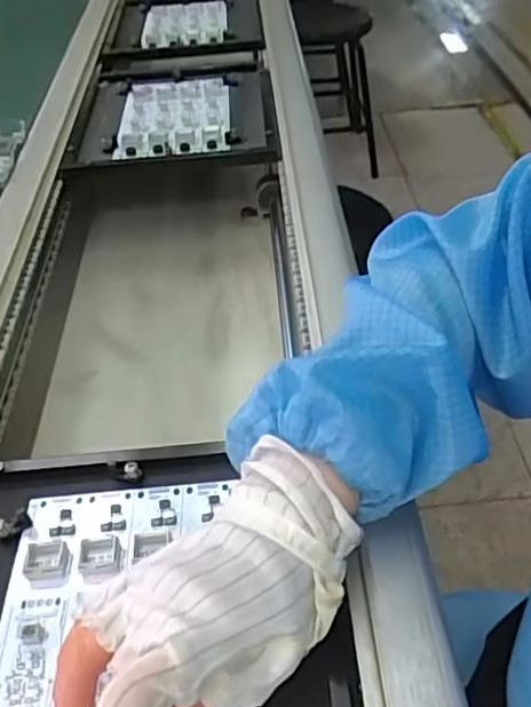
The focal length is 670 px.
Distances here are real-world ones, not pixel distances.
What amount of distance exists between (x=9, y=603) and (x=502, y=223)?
1.117ft

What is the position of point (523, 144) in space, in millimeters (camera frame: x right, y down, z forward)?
(963, -779, 2465)

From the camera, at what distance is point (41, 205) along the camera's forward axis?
67.9 centimetres

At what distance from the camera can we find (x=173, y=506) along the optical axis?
16.09 inches

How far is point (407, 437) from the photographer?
0.354 meters

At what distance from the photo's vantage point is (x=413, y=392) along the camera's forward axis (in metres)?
0.337

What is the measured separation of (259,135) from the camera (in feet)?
2.446

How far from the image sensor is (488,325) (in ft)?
1.197

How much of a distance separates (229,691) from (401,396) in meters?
0.160

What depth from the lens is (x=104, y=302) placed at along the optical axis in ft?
2.244

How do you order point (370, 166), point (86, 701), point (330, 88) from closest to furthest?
point (86, 701) < point (370, 166) < point (330, 88)

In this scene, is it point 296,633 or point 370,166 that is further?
point 370,166

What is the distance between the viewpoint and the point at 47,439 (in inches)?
24.63

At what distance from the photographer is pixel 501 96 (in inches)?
102.65

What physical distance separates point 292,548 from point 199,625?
0.186 ft

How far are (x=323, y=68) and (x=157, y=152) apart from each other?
2042mm

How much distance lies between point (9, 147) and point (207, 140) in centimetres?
21.4

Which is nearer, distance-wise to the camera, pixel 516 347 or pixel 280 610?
pixel 280 610

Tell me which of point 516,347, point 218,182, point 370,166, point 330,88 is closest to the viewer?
point 516,347

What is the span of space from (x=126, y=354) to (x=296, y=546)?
408 millimetres

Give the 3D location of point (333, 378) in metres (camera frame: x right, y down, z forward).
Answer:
(0.034, 0.012, 0.331)

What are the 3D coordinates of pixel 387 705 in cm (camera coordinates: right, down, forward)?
(5.8, 16.6, 31.5)

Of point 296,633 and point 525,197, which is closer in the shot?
point 296,633
